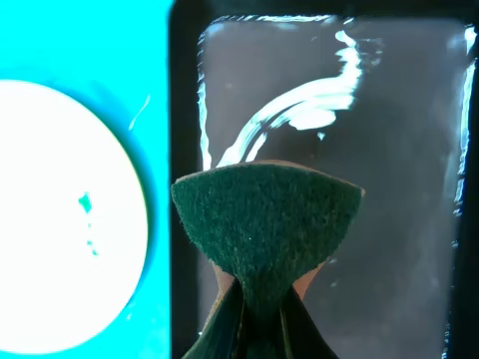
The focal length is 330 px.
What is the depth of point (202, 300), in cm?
23.0
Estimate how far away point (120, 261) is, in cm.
23.0
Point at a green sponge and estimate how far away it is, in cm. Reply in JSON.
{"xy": [266, 210], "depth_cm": 8.2}
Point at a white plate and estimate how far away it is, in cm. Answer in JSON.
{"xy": [38, 292], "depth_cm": 24.0}
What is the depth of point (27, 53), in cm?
22.3
